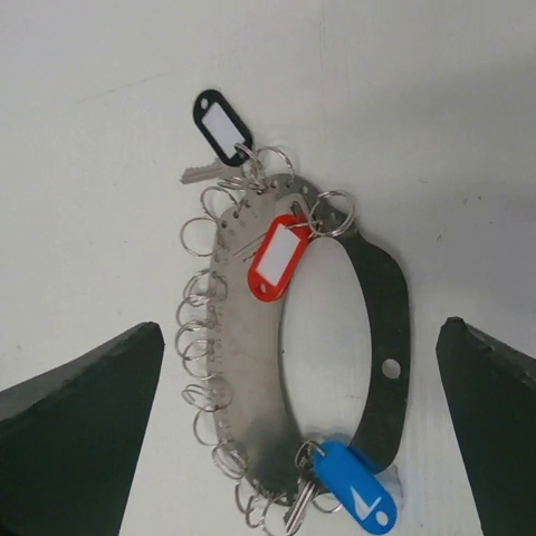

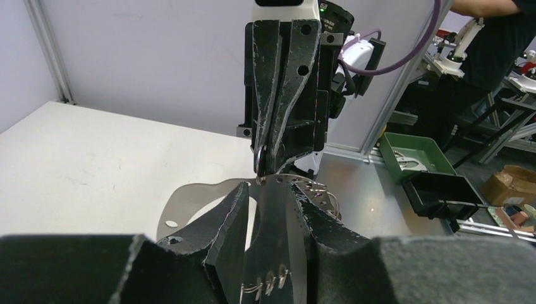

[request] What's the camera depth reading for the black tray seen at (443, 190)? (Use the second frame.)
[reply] about 813 mm
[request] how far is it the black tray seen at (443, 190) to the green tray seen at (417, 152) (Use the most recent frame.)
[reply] about 200 mm
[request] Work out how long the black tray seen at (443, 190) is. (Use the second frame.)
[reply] about 188 mm
